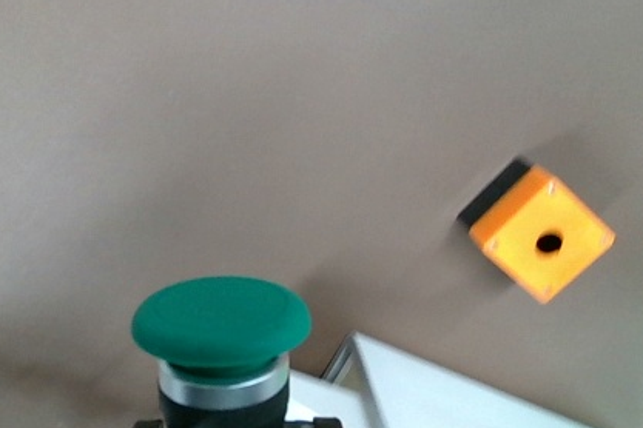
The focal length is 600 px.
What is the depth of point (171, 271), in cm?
52.0
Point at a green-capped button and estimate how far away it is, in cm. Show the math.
Pixel: (218, 327)
Endpoints: (131, 327), (310, 327)
Span in the image = 310 - 131 = 179 px
Physical span ≈ 3.8 cm
Depth = focal length * physical span / span in the image = 600 * 3.8 / 179 = 12.7 cm
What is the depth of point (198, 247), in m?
0.51
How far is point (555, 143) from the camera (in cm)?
48.6
